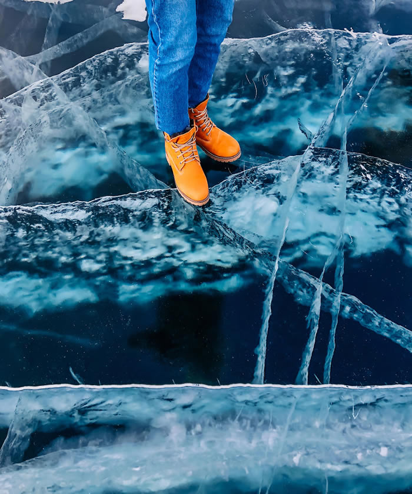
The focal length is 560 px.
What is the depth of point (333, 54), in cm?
234.5
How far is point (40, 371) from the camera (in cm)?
156.1
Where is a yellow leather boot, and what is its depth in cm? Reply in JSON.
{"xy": [187, 167], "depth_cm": 183.6}
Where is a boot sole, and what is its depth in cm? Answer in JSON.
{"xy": [188, 198], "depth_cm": 183.7}
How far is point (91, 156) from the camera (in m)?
2.000
